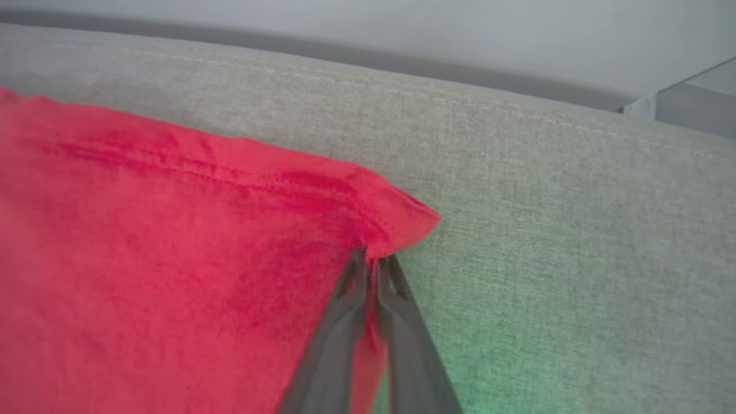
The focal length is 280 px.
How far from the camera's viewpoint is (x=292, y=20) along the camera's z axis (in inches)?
7.67

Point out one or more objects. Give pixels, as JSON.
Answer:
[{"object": "garment", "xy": [143, 229]}]

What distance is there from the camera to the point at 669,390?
0.120 m

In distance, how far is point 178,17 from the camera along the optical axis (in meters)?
0.201

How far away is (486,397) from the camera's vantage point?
0.116m

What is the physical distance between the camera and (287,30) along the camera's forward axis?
201mm
